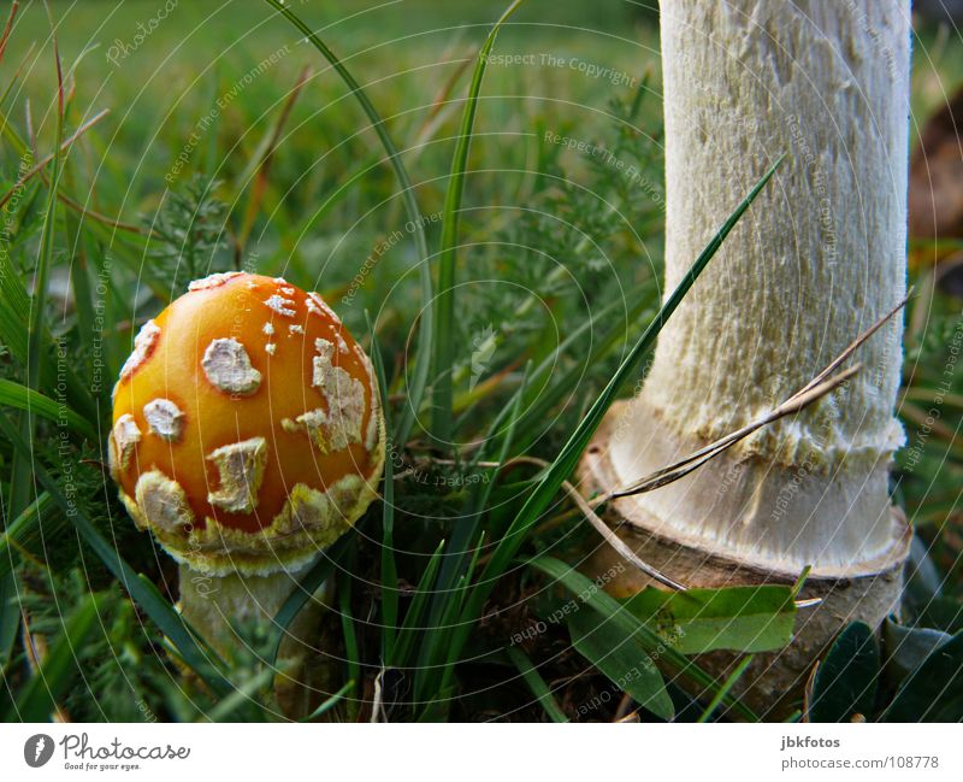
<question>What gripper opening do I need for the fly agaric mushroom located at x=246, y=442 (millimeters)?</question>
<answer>31 mm wide.</answer>
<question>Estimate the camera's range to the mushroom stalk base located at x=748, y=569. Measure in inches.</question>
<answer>About 5 in from the camera.</answer>
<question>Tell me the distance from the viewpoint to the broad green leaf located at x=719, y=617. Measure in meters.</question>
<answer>Roughly 0.13 m from the viewpoint.</answer>
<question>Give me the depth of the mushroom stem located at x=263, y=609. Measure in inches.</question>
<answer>Around 6 in.</answer>
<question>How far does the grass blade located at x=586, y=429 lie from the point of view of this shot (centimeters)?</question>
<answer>Around 13 cm.</answer>
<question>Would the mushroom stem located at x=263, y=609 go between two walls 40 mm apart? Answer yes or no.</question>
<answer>yes</answer>
